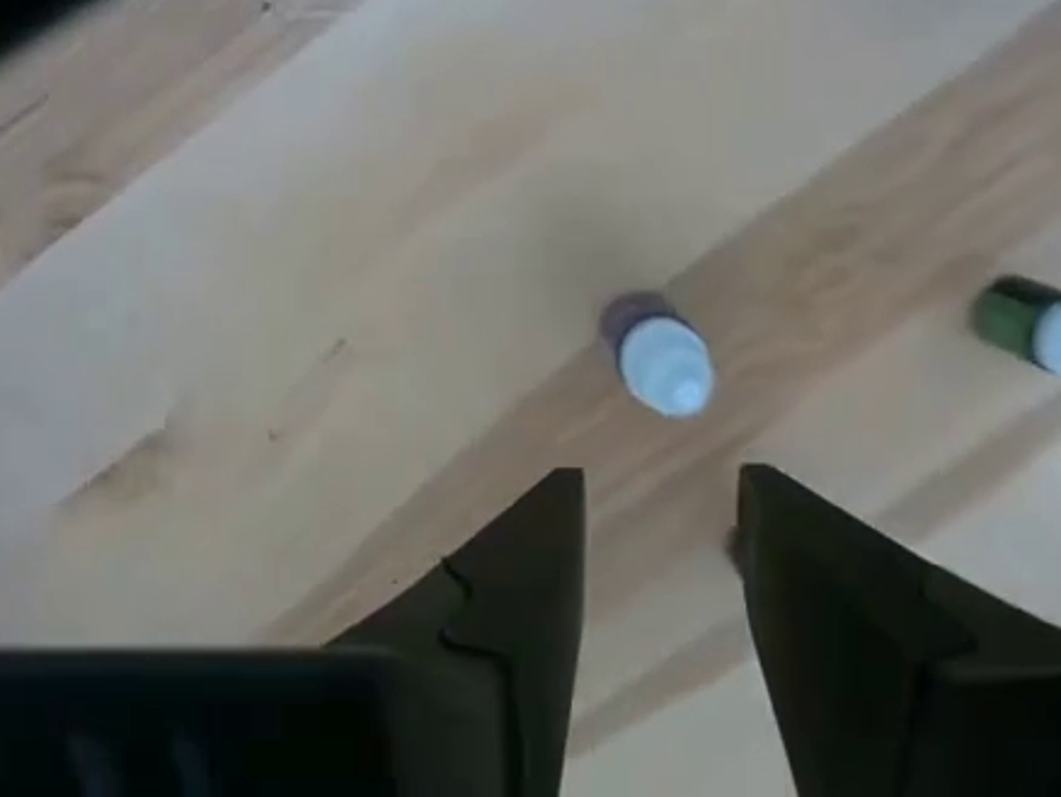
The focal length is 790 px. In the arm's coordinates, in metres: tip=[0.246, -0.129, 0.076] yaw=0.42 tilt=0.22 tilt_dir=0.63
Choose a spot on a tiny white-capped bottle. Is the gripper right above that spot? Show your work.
Tiny white-capped bottle: at (657, 345)
Spot straight below the gripper: (566, 347)
Error right in the picture ≈ 0.013 m
Error up in the picture ≈ 0.009 m
Picture right, in the arm's axes = (cos(yaw), sin(yaw)) = (cos(0.42), sin(0.42)) = (0.913, 0.408)
Picture up, in the arm's axes = (-sin(yaw), cos(yaw)) = (-0.408, 0.913)
Move = error right · picture right + error up · picture up = 0.013 · (0.913, 0.408) + 0.009 · (-0.408, 0.913) = (0.008, 0.014) m
New position = tip + move = (0.246, -0.129) + (0.008, 0.014) = (0.254, -0.115) m
Length of the move = √(0.008² + 0.014²) = 0.016 m
Lined up (within 0.02 m)? 0.016 < 0.02, so yes
